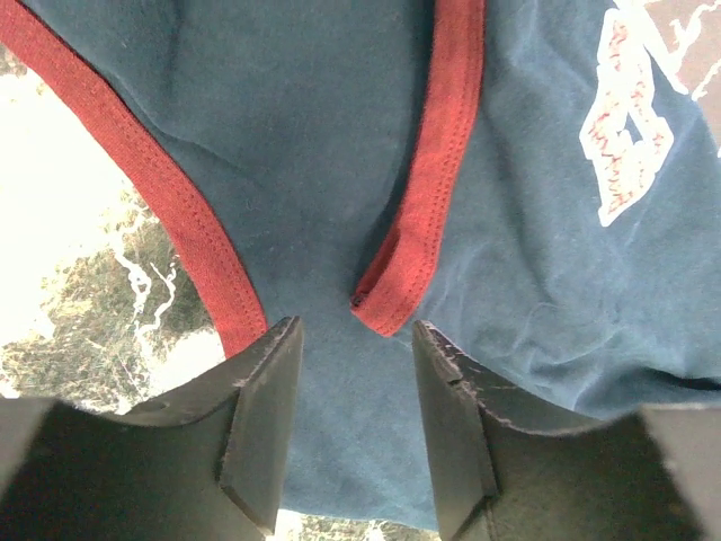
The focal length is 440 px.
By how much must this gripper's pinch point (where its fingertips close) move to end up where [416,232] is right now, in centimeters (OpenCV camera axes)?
(2.2, -3.5, 1.3)

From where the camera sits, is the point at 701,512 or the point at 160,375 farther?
the point at 160,375

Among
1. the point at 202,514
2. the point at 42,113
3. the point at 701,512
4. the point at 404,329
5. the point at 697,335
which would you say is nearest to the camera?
the point at 701,512

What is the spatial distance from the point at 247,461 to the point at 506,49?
12.6cm

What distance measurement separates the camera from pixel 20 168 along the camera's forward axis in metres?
0.13

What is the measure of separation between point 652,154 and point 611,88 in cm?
3.8

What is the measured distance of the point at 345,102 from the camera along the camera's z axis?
151 millimetres

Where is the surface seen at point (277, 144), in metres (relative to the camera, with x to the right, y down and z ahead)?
(-0.028, -0.044, 0.147)

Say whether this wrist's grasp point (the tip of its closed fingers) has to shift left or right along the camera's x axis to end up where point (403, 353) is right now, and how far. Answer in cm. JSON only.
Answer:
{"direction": "right", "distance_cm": 2.0}

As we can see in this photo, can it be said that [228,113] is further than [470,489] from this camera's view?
Yes

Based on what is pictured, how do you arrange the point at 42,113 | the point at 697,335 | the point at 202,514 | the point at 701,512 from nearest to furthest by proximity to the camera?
the point at 701,512 < the point at 202,514 < the point at 42,113 < the point at 697,335

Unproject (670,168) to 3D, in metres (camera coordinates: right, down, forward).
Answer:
(0.125, -0.043, 0.176)

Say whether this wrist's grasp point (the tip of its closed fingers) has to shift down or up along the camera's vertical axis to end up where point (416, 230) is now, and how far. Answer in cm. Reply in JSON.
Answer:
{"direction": "up", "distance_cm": 3.6}

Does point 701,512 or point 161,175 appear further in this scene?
point 161,175

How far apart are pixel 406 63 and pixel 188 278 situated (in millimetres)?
107

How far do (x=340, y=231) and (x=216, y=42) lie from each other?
7.3 centimetres

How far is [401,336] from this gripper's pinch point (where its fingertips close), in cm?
4.3

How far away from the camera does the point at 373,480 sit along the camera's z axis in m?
0.21

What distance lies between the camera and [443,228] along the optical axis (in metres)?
0.17

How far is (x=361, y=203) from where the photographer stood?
16.4cm

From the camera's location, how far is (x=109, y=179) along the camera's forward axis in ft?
0.44

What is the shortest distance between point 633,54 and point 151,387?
208 millimetres

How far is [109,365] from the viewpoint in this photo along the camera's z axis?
0.15 m

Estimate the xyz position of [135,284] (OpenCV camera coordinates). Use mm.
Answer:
(-76, 3, 146)

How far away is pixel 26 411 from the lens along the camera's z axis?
34mm

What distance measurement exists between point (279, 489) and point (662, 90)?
0.19 meters

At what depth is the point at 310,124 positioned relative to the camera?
0.15 metres
